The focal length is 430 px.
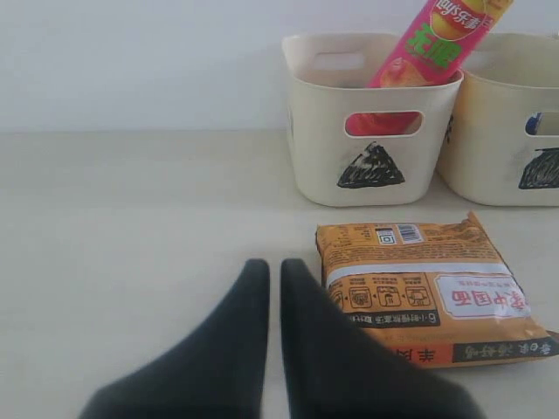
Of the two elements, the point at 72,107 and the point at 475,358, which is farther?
the point at 72,107

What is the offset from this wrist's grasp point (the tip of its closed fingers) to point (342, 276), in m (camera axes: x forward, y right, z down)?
(0.221, 0.050, 0.036)

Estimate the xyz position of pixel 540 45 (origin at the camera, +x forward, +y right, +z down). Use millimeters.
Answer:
(588, 355, -195)

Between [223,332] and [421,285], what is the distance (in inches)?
10.94

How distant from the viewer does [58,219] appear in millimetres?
469

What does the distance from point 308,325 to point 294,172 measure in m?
0.439

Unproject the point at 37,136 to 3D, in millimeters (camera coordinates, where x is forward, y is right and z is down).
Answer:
(651, -360, -80)

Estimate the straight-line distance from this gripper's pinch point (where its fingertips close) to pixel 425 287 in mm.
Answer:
234

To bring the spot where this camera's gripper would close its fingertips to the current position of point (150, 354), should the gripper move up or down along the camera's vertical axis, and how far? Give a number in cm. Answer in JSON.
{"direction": "down", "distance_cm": 9.1}

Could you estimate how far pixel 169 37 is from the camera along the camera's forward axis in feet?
1.970

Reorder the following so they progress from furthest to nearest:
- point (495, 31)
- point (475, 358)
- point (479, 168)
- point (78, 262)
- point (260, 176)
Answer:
point (495, 31), point (260, 176), point (479, 168), point (78, 262), point (475, 358)

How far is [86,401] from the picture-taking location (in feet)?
0.957

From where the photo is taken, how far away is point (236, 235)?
0.446m

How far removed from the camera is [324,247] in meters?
0.376

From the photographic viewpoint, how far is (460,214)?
48.1 cm

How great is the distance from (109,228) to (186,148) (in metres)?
0.198

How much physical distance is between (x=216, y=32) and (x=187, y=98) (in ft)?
0.349

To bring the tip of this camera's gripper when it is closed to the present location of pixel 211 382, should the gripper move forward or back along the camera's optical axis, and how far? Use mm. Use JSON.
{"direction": "back", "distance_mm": 62}

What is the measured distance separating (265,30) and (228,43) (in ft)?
0.184

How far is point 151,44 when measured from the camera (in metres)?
0.604

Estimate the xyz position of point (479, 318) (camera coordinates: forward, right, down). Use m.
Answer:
(0.302, 0.141, 0.089)

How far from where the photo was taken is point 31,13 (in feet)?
1.879

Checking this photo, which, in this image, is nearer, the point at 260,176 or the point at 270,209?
the point at 270,209

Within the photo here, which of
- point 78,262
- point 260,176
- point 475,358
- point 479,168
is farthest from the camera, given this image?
point 260,176

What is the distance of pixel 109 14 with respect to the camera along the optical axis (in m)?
0.579

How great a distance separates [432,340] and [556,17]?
55.8 cm

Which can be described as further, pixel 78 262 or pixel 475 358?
pixel 78 262
